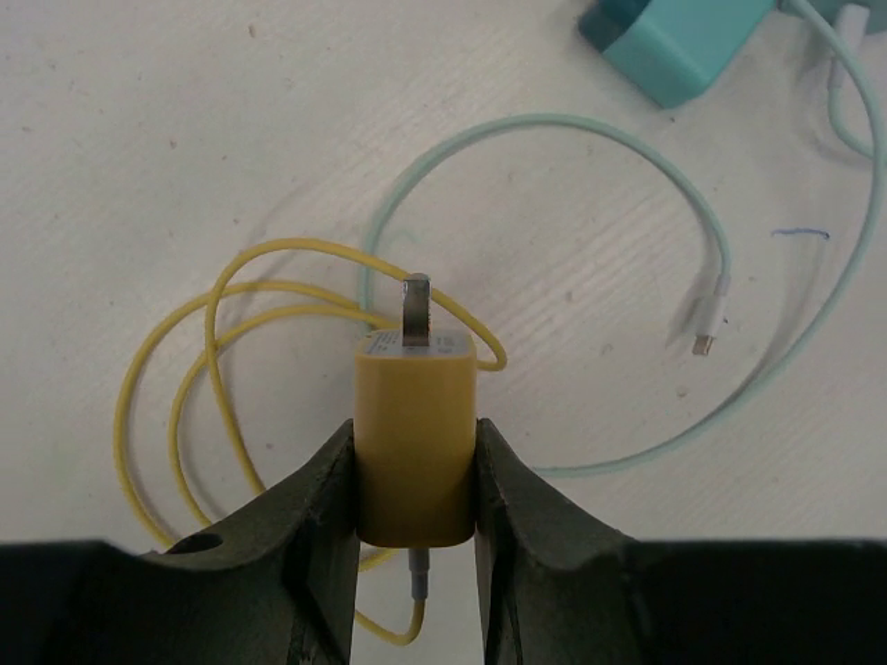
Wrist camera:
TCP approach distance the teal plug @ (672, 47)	9.1 centimeters
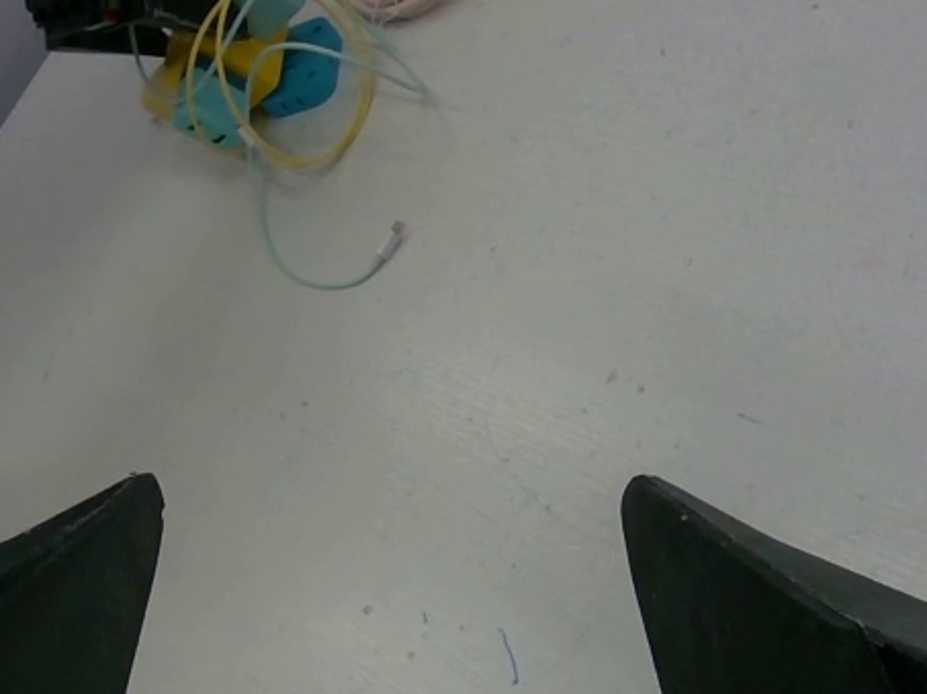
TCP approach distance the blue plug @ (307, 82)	41.8 centimeters
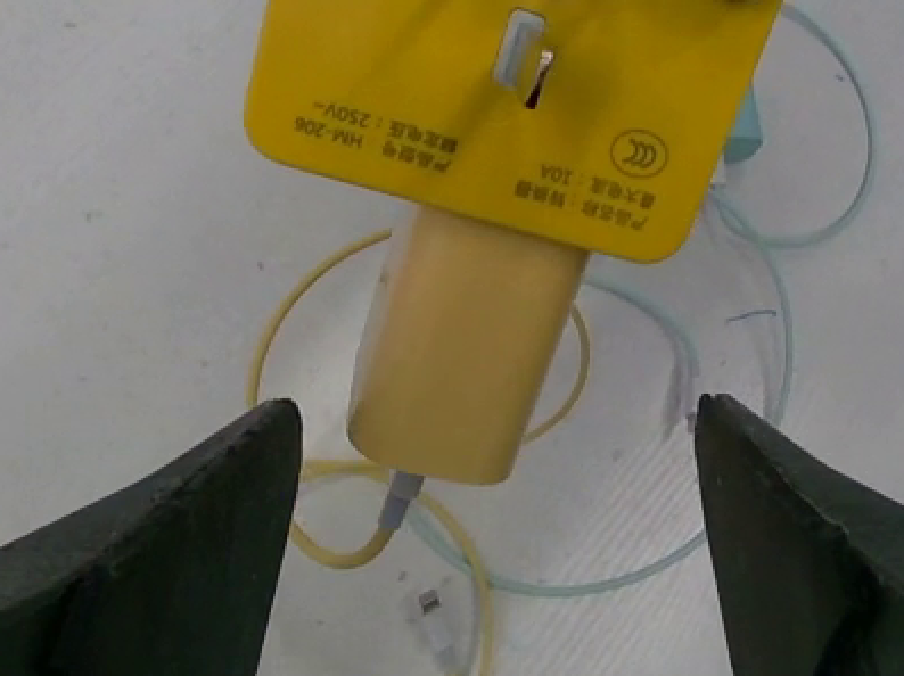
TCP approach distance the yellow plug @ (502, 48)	1.2 centimeters
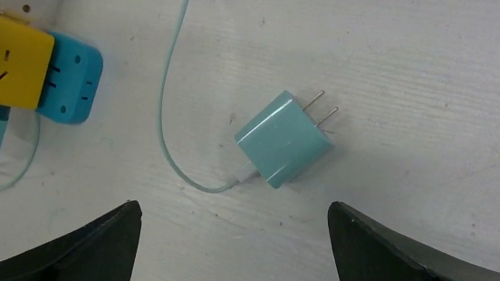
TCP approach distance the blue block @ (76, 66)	14.4 centimeters
